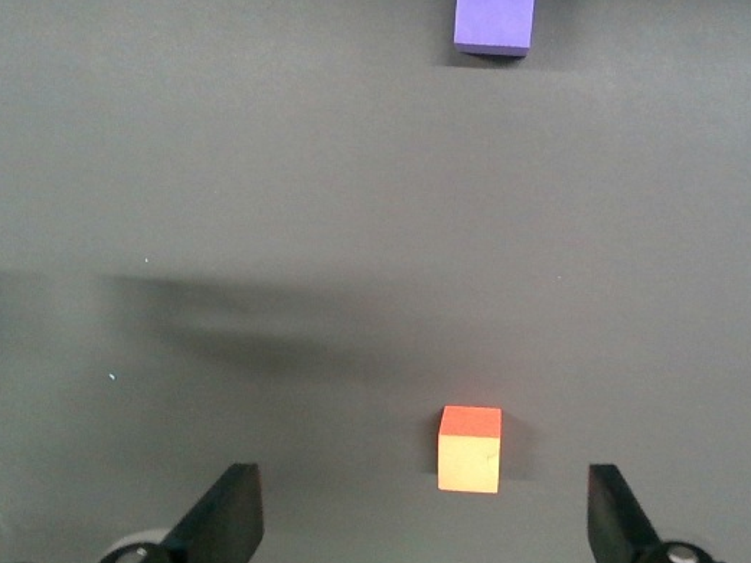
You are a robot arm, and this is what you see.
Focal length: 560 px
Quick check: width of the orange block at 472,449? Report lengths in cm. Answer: I'd estimate 6.3cm.
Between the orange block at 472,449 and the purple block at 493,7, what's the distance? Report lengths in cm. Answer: It comes to 39.1cm.
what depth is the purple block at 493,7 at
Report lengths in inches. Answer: That's 17.0in.
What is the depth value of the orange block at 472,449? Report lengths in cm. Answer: Looks like 54.1cm.
